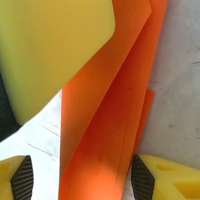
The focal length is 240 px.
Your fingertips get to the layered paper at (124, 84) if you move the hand 2 cm right, 3 cm up and 1 cm forward.
